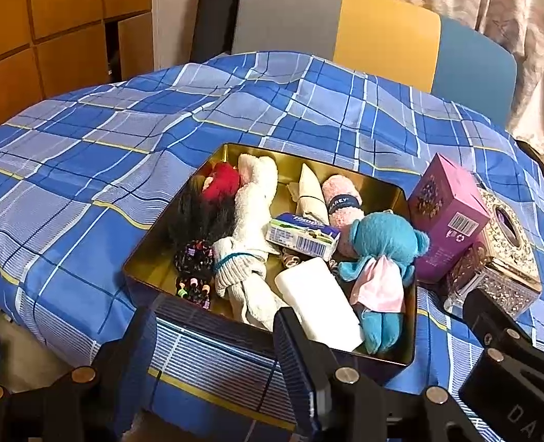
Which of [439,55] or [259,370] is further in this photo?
[439,55]

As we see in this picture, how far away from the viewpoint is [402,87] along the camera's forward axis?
3.138 ft

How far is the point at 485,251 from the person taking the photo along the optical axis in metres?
0.297

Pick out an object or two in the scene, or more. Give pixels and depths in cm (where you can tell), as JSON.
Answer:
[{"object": "blue plush bear", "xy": [384, 251], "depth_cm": 32.1}, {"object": "chair", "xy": [386, 35], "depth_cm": 94.8}, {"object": "ornate silver tissue box", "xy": [499, 261]}, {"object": "blue checked tablecloth", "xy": [77, 189], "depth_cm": 41.2}, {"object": "gold tin", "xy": [396, 194], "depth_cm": 44.2}, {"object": "purple carton", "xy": [445, 215], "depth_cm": 30.7}]

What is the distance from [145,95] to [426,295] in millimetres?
753

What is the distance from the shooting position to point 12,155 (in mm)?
466

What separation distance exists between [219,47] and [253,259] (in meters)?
1.147

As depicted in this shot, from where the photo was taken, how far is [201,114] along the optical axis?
632 mm

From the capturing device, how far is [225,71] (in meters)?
0.846

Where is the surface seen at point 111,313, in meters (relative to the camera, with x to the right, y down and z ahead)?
(-0.160, 0.095, 0.282)

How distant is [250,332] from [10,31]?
3.277ft

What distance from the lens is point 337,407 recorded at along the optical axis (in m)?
0.071

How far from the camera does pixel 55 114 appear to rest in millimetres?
612

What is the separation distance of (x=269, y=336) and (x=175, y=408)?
115 millimetres

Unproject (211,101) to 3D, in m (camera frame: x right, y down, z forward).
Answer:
(-0.132, -0.279, 0.692)

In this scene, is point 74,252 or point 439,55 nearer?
point 74,252

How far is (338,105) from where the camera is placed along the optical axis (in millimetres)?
757

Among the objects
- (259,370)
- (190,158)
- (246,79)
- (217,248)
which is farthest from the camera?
(246,79)
